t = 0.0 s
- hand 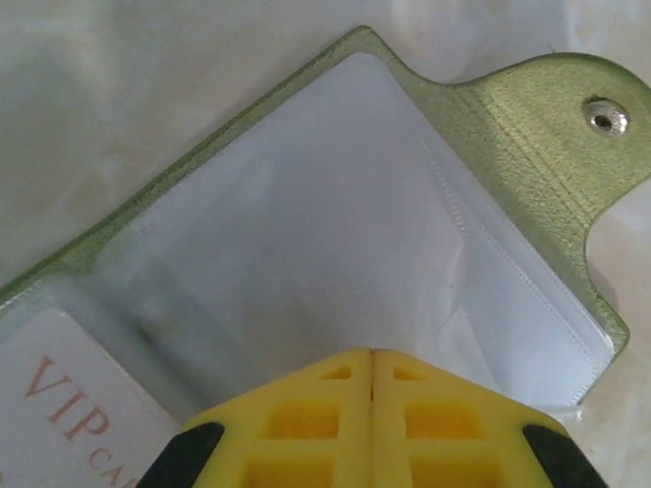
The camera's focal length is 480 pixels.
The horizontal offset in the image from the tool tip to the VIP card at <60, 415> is 55 millimetres to the left.
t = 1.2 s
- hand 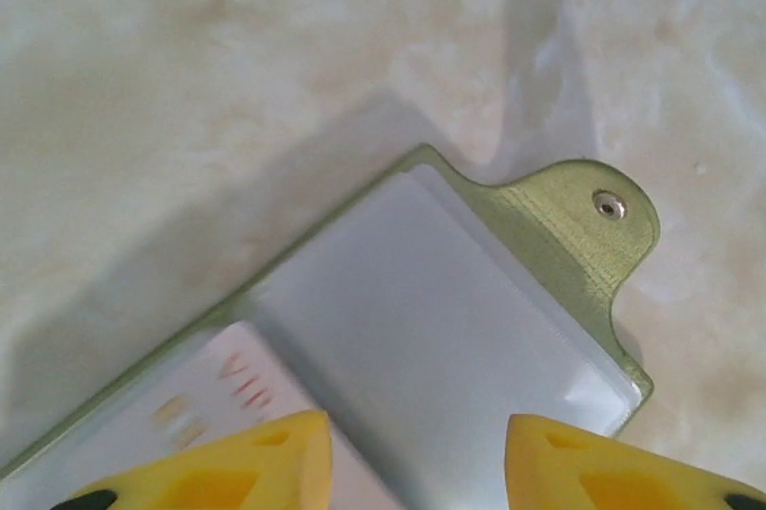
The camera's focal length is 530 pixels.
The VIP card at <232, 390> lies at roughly 138 millimetres from the camera.
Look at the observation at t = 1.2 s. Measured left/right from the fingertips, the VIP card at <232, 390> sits 49 millimetres to the left.
